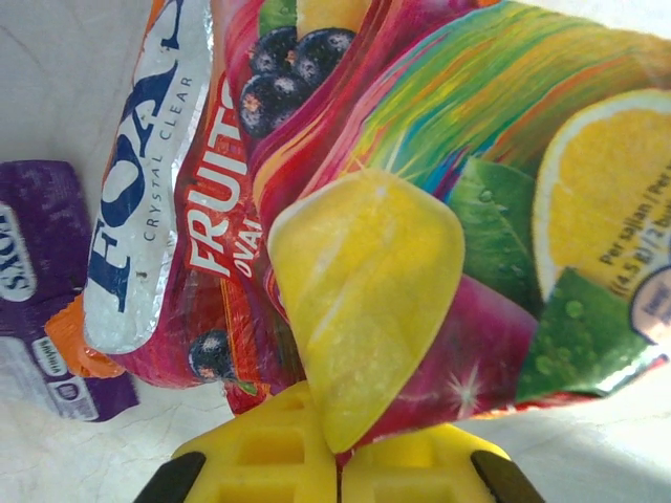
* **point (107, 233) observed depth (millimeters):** 95
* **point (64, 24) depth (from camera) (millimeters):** 149
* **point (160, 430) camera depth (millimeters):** 225
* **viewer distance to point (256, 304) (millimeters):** 93
